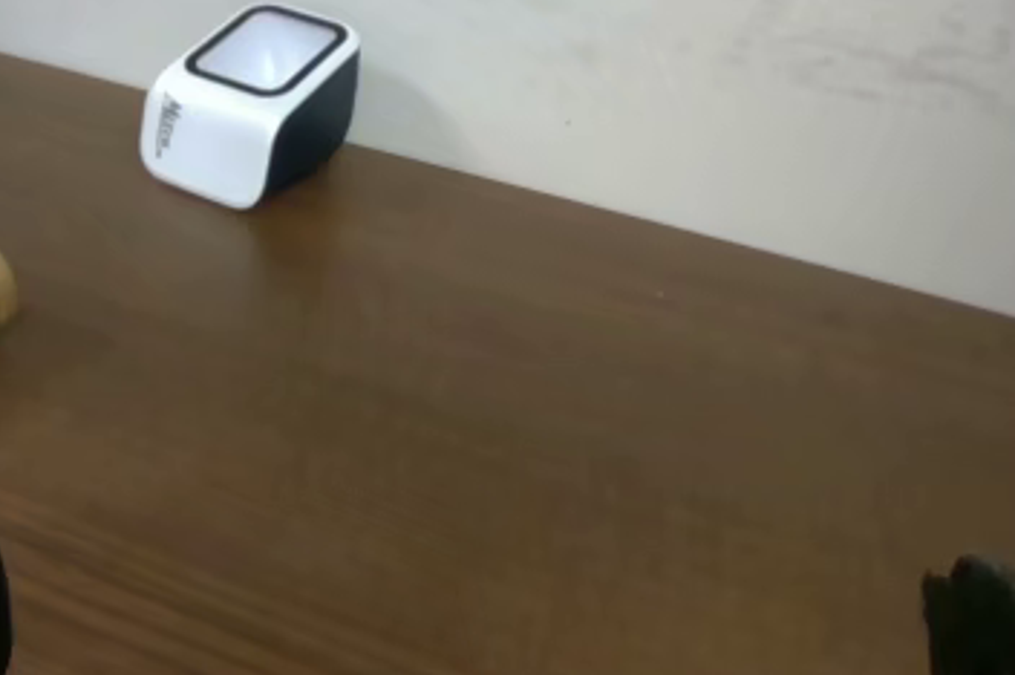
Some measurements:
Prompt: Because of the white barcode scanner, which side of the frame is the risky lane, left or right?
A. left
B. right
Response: A

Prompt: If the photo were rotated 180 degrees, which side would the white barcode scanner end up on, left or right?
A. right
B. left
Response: A

